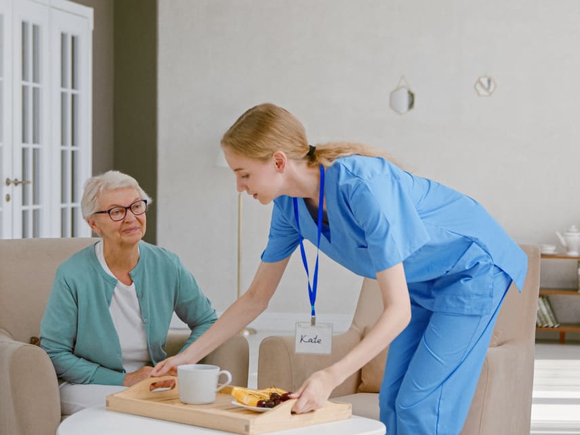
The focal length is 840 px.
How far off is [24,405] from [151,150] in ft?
18.1

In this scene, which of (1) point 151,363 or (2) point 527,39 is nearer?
(1) point 151,363

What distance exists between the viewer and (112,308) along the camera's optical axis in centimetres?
254

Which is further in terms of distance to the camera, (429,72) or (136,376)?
(429,72)

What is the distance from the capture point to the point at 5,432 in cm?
239

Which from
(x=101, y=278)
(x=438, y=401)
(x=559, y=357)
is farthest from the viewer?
(x=559, y=357)

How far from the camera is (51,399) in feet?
7.57

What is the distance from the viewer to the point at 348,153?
204cm

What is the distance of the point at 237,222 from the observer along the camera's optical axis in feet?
22.1

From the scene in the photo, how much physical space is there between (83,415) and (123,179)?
91 cm

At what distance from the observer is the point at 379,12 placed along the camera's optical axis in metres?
6.55

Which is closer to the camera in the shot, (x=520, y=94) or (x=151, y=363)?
(x=151, y=363)

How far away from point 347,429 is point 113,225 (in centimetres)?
111

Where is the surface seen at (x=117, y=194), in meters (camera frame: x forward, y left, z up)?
(2.56, 0.52, 0.07)

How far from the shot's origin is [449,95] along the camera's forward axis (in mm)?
6492

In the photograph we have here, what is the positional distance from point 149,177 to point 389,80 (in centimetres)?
244

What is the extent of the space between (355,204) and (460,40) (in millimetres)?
4908

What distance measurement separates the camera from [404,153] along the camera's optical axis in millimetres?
6521

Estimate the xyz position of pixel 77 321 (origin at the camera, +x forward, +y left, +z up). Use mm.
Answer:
(2491, 626, -308)

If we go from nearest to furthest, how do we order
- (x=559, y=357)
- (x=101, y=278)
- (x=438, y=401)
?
(x=438, y=401) → (x=101, y=278) → (x=559, y=357)

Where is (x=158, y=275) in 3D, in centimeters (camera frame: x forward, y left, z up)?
(262, 41, -18)

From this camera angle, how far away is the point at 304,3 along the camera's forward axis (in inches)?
261

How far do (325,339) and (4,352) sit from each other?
914 millimetres
